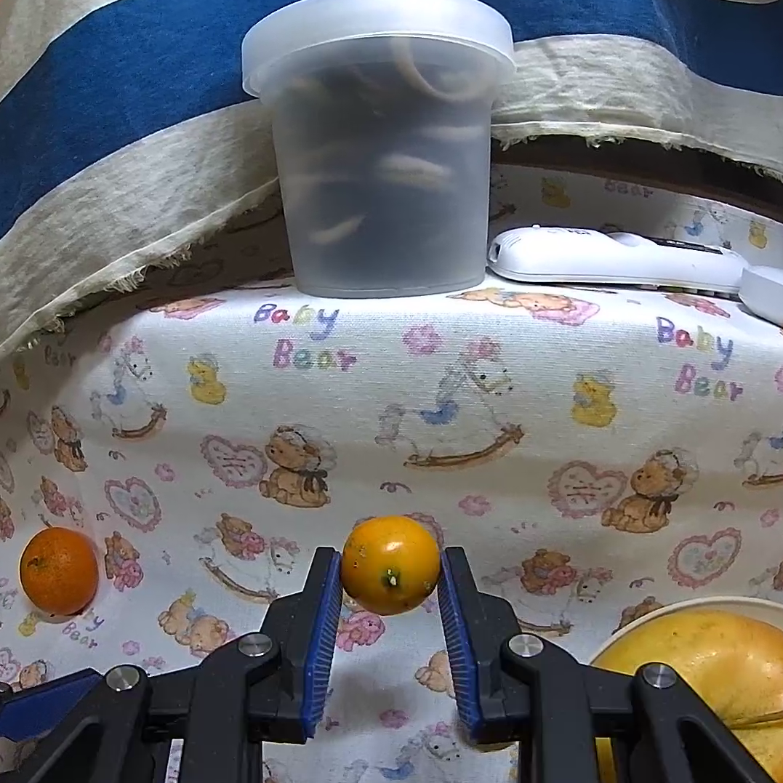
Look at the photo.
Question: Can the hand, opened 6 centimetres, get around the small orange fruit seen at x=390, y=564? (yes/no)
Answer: yes

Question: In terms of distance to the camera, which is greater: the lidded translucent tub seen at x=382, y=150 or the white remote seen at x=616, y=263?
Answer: The white remote is further.

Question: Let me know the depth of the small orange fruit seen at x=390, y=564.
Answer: That's 10.5 centimetres.

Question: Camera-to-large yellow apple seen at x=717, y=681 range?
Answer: About 7.8 centimetres.

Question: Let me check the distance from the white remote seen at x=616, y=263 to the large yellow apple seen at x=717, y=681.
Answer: Approximately 14.8 centimetres.

